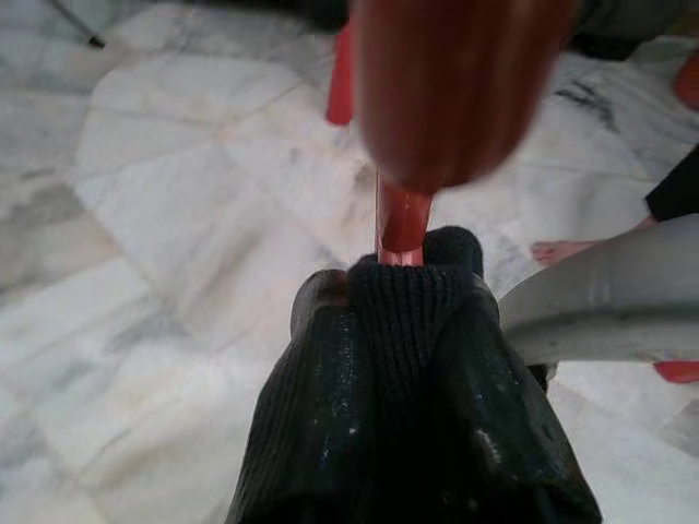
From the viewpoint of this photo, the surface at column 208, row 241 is 928 mm away.
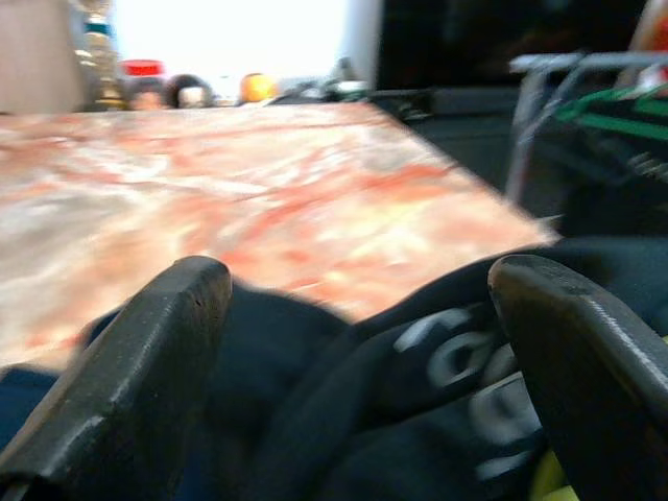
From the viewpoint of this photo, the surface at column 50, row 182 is 442 mm away.
